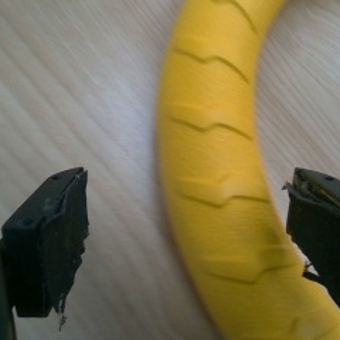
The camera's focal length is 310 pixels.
(1) Taking depth into account, what's the distance between the surface at 90,132 and the surface at 193,195 in centimeters? A rough figure will do. Just the number.
Solution: 7
(2) Does the surface at 90,132 sit beyond the 30 cm mark from the camera? (yes/no)
Solution: no
(3) How far from the camera would you say the surface at 225,201 is in centimeters? A rough figure will do. Just the number.
Solution: 10
(4) Give me the range from the camera to the surface at 338,85. Answer in centimeters. A rough figure will do. Just the number.
Solution: 16
(5) Am I right that the surface at 57,210 is closer to the camera than the surface at 193,195, or not? (yes/no)
Solution: yes
(6) Depth of the surface at 44,74 from the viewer in centimeters? A rough figure will do. Just the number.
Solution: 15
(7) I want to know how far the surface at 187,40 is from the camera. Answer in centimeters. A rough figure will do. Just the number.
Solution: 12
(8) What's the straight distance from the surface at 338,85 over to the surface at 225,201 in centimeters? A rough figure will do. Just the number.
Solution: 11
